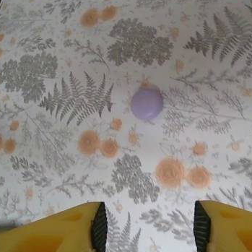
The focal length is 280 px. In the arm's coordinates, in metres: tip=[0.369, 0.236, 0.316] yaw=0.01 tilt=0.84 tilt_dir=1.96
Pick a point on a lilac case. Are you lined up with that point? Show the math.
Lilac case: at (146, 104)
Spot straight below the gripper: (239, 203)
Gap right in the picture ≈ -0.114 m
Gap up in the picture ≈ 0.142 m
Picture right, in the arm's axes = (cos(yaw), sin(yaw)) = (cos(0.01), sin(0.01)) = (1.000, 0.010)
Picture up, in the arm's axes = (-sin(yaw), cos(yaw)) = (-0.010, 1.000)
Move = gap right * picture right + gap up * picture up = -0.114 * (1.000, 0.010) + 0.142 * (-0.010, 1.000) = (-0.115, 0.141) m
Goal = tip + move = (0.369, 0.236) + (-0.115, 0.141) = (0.254, 0.377) m
Length of the move = sqrt((-0.115)^2 + 0.141^2) = 0.182 m
Lined up (within 0.02 m)? 0.182 >= 0.02, so no
